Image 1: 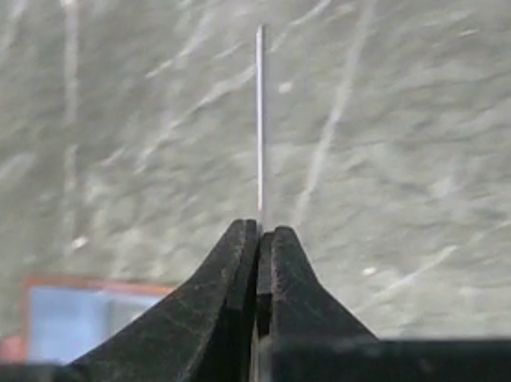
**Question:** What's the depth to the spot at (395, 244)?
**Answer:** approximately 364 mm

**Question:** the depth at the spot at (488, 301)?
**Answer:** approximately 341 mm

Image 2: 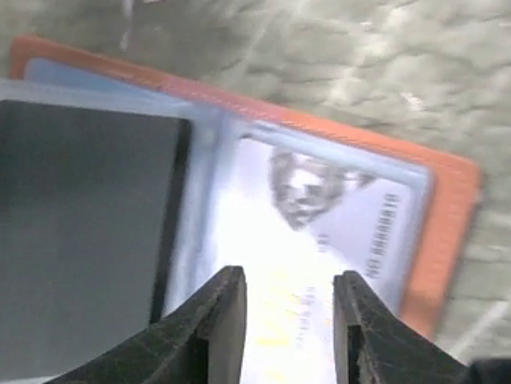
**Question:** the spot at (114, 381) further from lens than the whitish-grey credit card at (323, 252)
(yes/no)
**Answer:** no

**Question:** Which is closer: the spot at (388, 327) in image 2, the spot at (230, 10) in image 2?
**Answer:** the spot at (388, 327) in image 2

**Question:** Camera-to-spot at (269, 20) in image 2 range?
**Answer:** approximately 176 mm

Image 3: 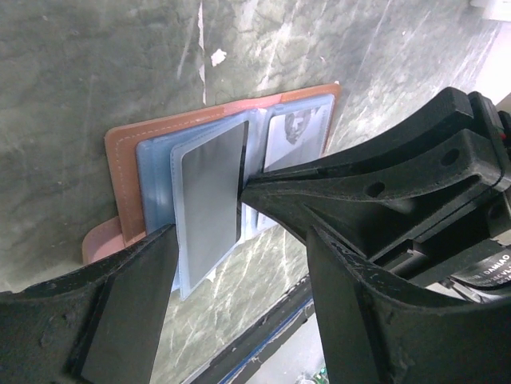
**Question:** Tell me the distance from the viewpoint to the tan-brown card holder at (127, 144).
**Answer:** approximately 130 mm

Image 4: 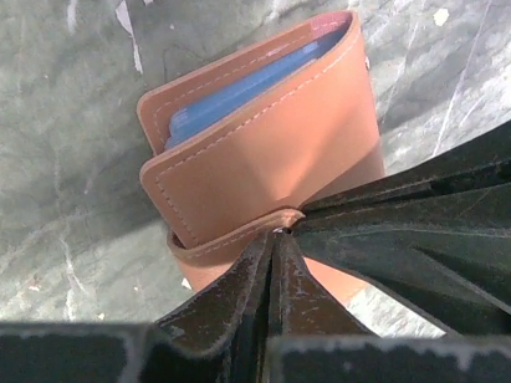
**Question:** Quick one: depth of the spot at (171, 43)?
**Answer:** approximately 130 mm

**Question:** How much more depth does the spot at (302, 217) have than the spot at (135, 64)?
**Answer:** approximately 24 mm

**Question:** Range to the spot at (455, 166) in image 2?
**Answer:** approximately 158 mm

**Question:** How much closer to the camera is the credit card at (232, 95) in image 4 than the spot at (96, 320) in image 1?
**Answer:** 335 mm

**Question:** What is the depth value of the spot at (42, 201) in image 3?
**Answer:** approximately 116 mm

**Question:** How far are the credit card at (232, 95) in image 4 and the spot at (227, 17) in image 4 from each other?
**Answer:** approximately 22 mm

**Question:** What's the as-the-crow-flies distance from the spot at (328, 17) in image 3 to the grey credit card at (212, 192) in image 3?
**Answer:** approximately 125 mm

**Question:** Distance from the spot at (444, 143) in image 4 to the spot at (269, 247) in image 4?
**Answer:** approximately 130 mm

